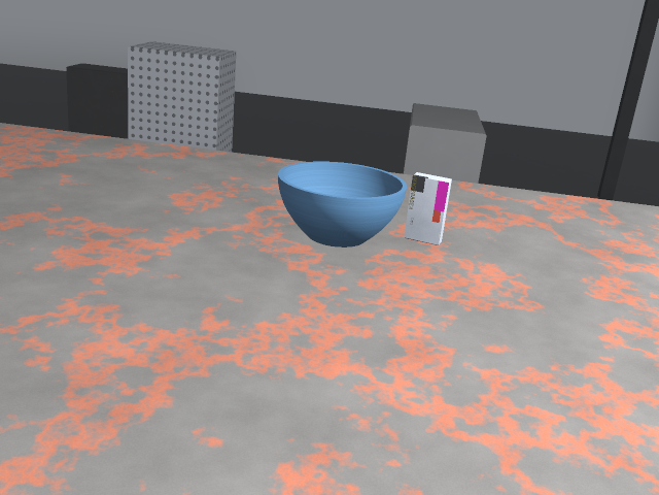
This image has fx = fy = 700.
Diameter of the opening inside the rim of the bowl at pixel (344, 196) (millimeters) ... 103 millimetres
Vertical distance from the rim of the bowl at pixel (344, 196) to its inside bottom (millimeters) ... 46 millimetres
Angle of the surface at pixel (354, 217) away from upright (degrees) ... 19 degrees
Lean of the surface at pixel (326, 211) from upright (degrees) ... 17 degrees
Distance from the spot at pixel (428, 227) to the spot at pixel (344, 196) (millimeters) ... 85 millimetres
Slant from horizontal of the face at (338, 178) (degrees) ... 73 degrees
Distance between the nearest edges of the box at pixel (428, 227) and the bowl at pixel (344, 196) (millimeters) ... 7 millimetres
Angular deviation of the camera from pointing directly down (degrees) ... 69 degrees
